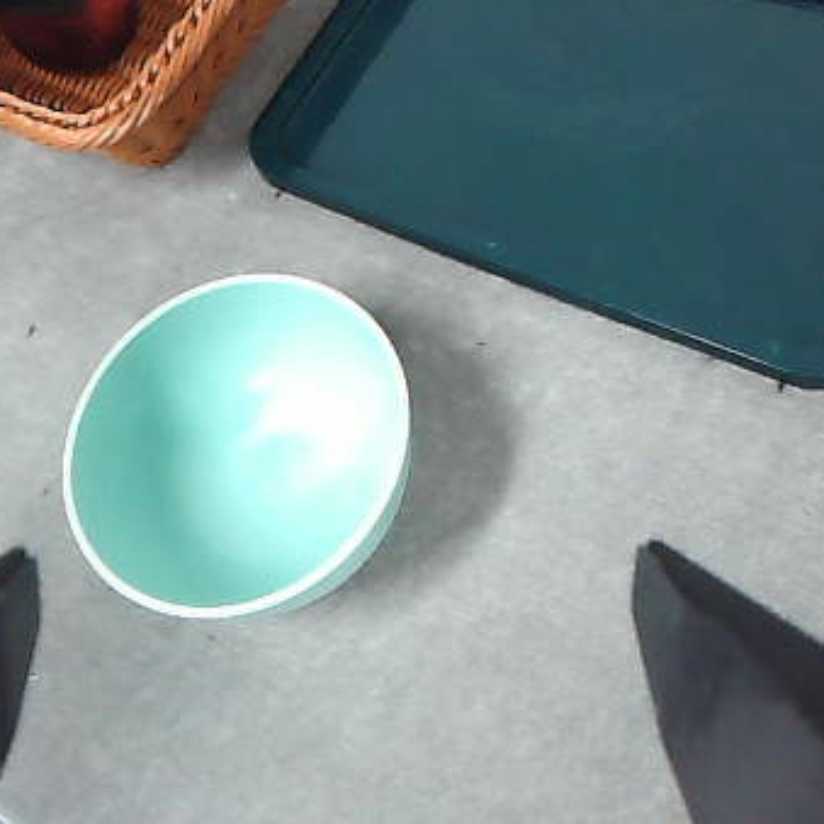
1. If you read the photo like a line of Hebrew text, does the dark tray @ column 647, row 125 come after or before the middle?
before
2. If the dark tray @ column 647, row 125 were pushed to the right in the image, would it end up nearer the photo's centre?
no
